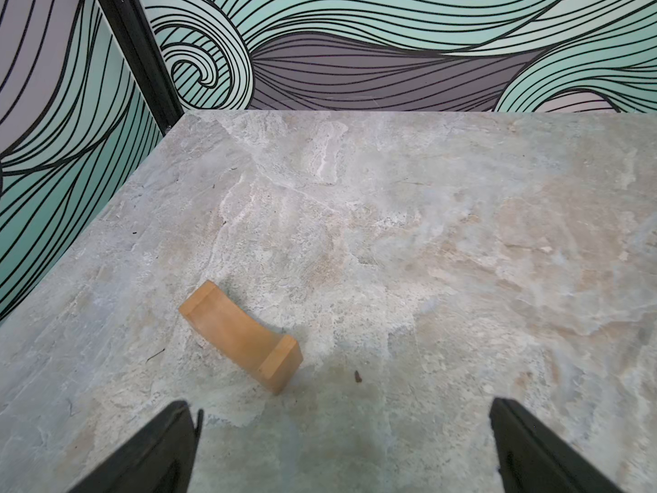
distance from camera to point column 97, row 203 - 355 millimeters.
point column 503, row 248 distance to camera - 231 millimeters.
3D distance between point column 42, row 87 and the curved wooden block @ column 239, row 341 - 299 millimeters.
distance between point column 570, row 244 and point column 97, row 203 - 465 millimeters.
lens-to-curved wooden block @ column 239, row 341 distance - 187 millimeters.
depth of point column 570, row 244 - 228 millimeters.
